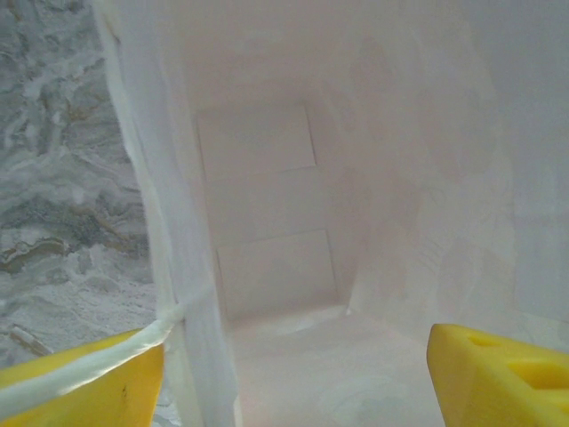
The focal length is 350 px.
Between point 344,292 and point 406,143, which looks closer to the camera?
point 406,143

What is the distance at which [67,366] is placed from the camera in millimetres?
70

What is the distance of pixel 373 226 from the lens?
0.292 m

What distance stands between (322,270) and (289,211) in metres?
0.068

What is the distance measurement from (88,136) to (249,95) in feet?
0.513

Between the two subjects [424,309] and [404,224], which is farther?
[404,224]

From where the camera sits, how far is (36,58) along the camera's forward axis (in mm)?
323

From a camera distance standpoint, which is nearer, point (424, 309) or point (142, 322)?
point (424, 309)

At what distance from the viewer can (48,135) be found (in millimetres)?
320

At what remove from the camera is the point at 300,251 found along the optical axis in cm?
35.0

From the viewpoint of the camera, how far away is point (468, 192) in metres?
0.189

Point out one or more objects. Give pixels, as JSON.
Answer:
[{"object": "wall", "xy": [173, 231]}]

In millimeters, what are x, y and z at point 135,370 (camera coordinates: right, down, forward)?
(-35, 35, 78)

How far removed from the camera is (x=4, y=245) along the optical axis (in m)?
0.309

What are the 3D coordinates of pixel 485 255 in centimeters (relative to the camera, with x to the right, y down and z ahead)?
(10.3, 2.2, 18.1)

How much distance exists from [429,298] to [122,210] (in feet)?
0.900

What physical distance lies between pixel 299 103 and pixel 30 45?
0.258 metres

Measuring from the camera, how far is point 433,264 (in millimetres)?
224
